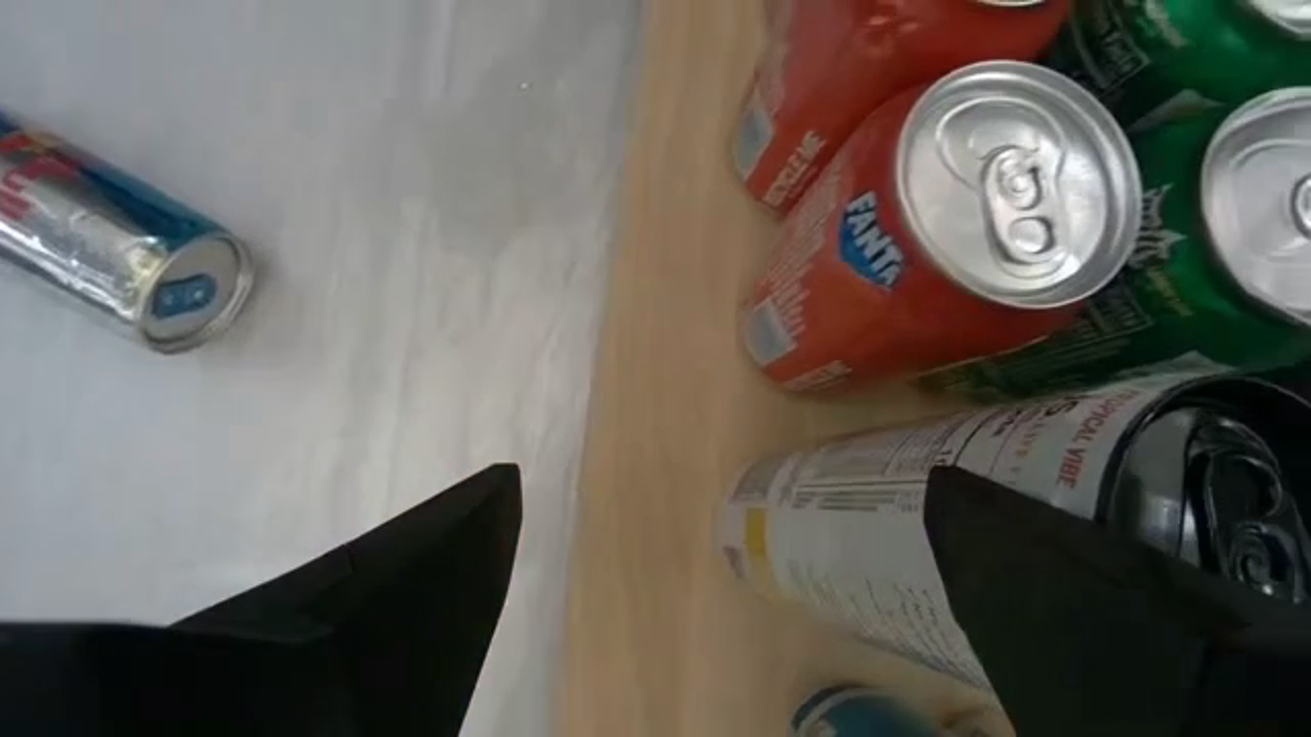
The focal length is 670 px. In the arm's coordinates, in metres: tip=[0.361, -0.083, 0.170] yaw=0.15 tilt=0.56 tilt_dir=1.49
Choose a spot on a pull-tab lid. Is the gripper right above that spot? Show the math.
Pull-tab lid: pixel (1017, 166)
Going straight down, the gripper lands at: (642, 499)
Error right in the picture ≈ 0.067 m
Error up in the picture ≈ 0.067 m
Picture right, in the arm's axes = (cos(yaw), sin(yaw)) = (cos(0.15), sin(0.15)) = (0.989, 0.149)
Picture up, in the arm's axes = (-sin(yaw), cos(yaw)) = (-0.149, 0.989)
Move = error right × picture right + error up × picture up = 0.067 × (0.989, 0.149) + 0.067 × (-0.149, 0.989) = (0.056, 0.076) m
Target = tip + move = (0.361, -0.083) + (0.056, 0.076) = (0.417, -0.007) m
Length of the move = √(0.056² + 0.076²) = 0.094 m
Lined up (within 0.02 m)? 0.094 ≥ 0.02, so no
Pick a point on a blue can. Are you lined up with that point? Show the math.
Blue can: pixel (844, 707)
Going straight down, the gripper lands at: (642, 499)
Error right in the picture ≈ 0.064 m
Error up in the picture ≈ -0.067 m
Picture right, in the arm's axes = (cos(yaw), sin(yaw)) = (cos(0.15), sin(0.15)) = (0.989, 0.149)
Picture up, in the arm's axes = (-sin(yaw), cos(yaw)) = (-0.149, 0.989)
Move = error right × picture right + error up × picture up = 0.064 × (0.989, 0.149) + (-0.067) × (-0.149, 0.989) = (0.073, -0.057) m
Target = tip + move = (0.361, -0.083) + (0.073, -0.057) = (0.434, -0.140) m
Length of the move = √(0.073² + (-0.057)²) = 0.093 m
Lined up (within 0.02 m)? 0.093 ≥ 0.02, so no
